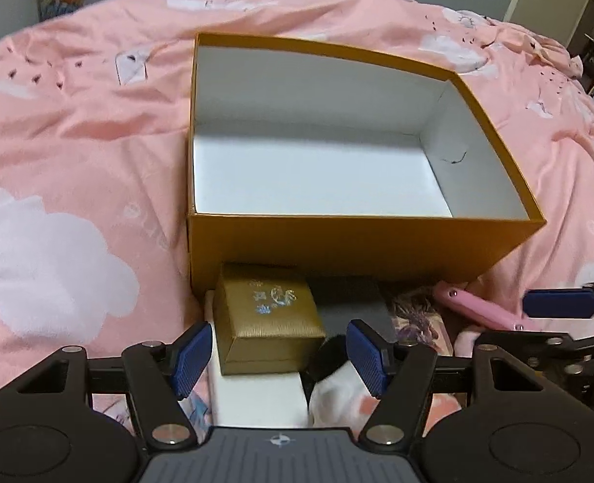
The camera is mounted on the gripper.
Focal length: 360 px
[INFO] deeper of the surface at column 335, row 146 and the surface at column 556, row 307: surface at column 335, row 146
[INFO] the surface at column 145, row 325 observed depth (centimetres): 18.8
[INFO] farther-by the surface at column 531, row 43 vs the surface at column 137, row 316 (centimetres): 69.5
[INFO] the surface at column 42, row 70 to the surface at column 137, row 316 dist (centimetres): 40.3
[INFO] the surface at column 42, row 70 distance from viewpoint (centimetres): 35.5
[INFO] the surface at column 33, row 107 distance to camera (centimetres): 25.4
